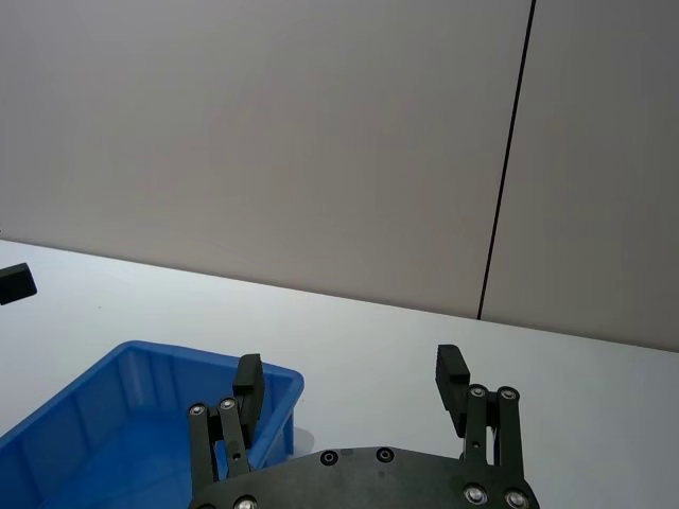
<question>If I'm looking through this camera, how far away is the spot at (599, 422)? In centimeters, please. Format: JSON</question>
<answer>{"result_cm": 39.3}</answer>
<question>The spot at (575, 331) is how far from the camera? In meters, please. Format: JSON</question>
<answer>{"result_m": 0.526}</answer>
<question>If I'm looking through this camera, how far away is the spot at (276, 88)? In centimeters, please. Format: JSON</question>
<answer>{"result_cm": 53.7}</answer>
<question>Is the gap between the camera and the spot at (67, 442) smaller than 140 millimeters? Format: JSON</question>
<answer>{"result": false}</answer>
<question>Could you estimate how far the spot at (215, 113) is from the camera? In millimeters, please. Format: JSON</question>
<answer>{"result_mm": 571}</answer>
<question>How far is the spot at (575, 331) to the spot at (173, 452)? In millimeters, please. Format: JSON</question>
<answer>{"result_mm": 479}</answer>
